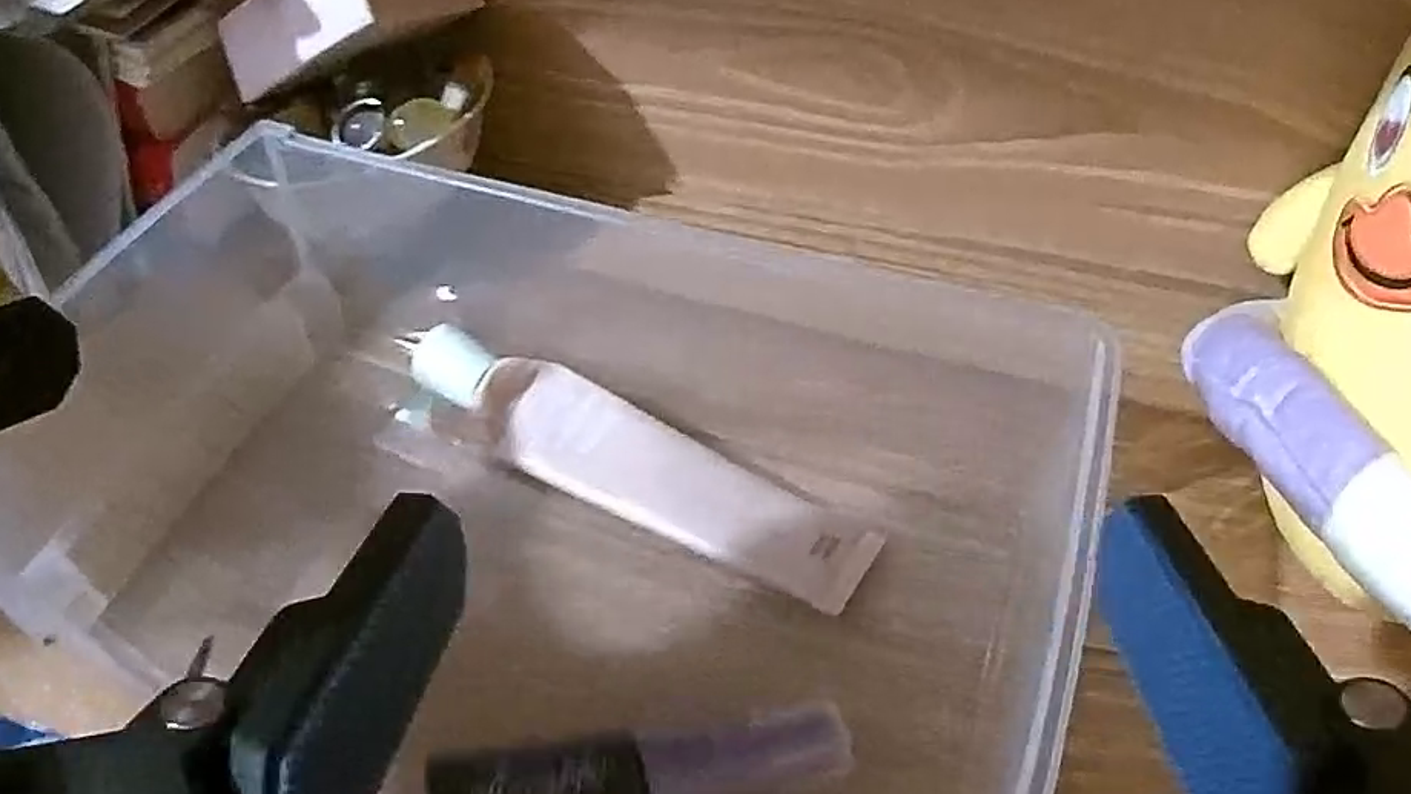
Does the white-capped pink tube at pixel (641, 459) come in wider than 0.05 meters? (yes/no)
No.

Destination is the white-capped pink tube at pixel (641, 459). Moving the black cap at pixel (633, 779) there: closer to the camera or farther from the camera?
Farther.

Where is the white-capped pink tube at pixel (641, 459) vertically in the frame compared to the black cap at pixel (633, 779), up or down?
Up.

